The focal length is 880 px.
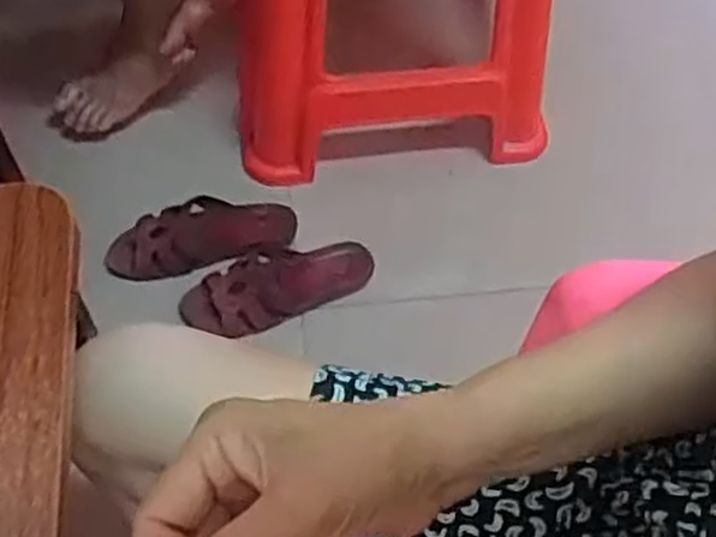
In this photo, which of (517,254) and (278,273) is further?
(517,254)

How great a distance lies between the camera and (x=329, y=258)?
1.027 m

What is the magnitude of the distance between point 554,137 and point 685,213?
420 millimetres

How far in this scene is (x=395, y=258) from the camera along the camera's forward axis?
1250 millimetres

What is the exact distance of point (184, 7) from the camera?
107.8cm

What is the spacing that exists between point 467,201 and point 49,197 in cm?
81.7

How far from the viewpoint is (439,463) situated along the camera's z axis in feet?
1.031

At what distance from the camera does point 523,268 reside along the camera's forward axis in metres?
1.296

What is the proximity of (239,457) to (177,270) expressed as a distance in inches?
30.36

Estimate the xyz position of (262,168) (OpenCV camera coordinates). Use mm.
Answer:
(-122, -128, 1137)

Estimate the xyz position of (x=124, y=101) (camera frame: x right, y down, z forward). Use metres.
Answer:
(-0.298, -0.213, 1.143)

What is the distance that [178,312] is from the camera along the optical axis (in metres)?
1.011

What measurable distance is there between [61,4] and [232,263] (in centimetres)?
50.8

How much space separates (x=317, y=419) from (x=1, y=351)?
18.6cm

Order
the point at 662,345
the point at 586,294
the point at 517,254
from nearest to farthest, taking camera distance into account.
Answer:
the point at 662,345 < the point at 586,294 < the point at 517,254

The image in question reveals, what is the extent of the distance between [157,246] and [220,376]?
54.5 cm

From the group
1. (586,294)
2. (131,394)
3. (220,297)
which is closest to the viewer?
(586,294)

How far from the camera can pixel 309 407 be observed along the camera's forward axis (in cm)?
31.9

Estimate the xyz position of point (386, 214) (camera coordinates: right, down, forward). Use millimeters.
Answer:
(39, -74, 1208)

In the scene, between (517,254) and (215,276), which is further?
(517,254)

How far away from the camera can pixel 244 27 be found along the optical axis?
108.8 cm

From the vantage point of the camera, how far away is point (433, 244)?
1.256 m

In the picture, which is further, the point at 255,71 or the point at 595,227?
the point at 595,227
